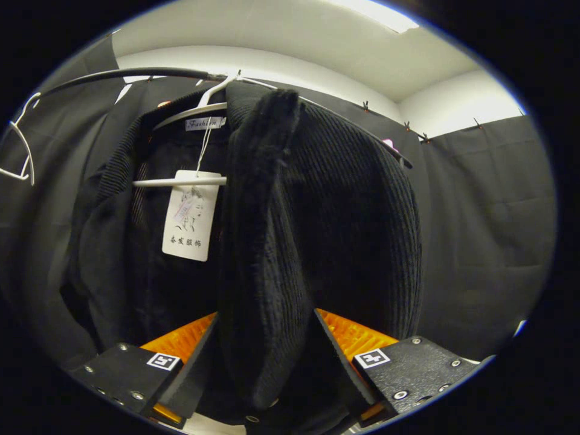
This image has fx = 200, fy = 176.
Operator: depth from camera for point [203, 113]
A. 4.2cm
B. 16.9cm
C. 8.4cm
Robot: B. 16.9cm
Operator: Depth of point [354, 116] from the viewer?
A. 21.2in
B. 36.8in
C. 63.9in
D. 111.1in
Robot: B. 36.8in
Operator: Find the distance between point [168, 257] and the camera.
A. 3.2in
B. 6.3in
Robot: B. 6.3in
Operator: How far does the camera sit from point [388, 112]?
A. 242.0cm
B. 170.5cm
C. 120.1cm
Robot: B. 170.5cm
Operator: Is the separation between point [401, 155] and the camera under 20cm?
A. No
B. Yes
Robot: A. No
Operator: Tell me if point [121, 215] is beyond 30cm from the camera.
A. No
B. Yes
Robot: A. No
